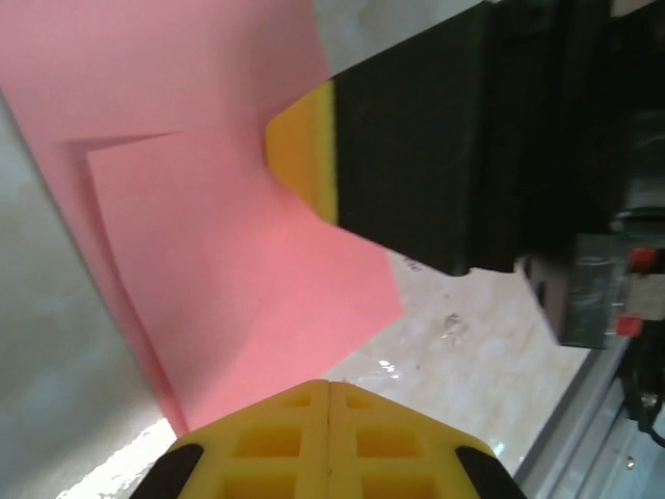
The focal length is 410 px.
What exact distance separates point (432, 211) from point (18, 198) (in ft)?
0.316

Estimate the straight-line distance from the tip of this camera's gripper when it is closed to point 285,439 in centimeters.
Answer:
2.3

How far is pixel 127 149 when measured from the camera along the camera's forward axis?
0.108 m

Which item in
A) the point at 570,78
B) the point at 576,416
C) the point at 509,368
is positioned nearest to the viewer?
the point at 570,78

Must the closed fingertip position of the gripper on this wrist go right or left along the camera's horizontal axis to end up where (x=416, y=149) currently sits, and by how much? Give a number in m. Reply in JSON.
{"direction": "right", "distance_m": 0.019}

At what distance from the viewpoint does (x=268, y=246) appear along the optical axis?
0.134 metres

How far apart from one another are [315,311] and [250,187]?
0.159 ft

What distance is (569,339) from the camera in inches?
2.85

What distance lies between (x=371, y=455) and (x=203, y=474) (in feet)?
0.101

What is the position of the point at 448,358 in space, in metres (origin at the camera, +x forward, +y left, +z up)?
(0.188, -0.057, -0.048)

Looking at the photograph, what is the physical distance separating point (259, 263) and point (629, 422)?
0.354 meters

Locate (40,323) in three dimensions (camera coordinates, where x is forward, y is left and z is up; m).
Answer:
(0.098, 0.069, -0.017)

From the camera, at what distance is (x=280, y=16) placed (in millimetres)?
135

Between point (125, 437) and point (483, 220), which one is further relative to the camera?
point (125, 437)

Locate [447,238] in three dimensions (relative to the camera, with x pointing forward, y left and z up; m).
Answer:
(0.092, -0.027, 0.003)

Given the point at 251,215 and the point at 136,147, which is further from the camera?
the point at 251,215

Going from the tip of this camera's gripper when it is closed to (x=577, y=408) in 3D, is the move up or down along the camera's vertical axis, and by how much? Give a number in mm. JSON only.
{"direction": "down", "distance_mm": 70}

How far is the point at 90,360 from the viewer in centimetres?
10.5

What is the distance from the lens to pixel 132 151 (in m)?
0.109

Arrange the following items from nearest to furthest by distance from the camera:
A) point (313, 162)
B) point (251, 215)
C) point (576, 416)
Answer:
point (313, 162)
point (251, 215)
point (576, 416)

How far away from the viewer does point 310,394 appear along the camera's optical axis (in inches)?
3.28

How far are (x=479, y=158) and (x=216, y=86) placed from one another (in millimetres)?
81

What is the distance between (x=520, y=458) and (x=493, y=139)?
0.213 m

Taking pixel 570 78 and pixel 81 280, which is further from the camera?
pixel 81 280

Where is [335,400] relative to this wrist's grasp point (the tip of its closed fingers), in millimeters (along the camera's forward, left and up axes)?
(-13, -1, 5)

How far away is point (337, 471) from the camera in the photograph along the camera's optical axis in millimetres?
58

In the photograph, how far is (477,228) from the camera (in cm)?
9.0
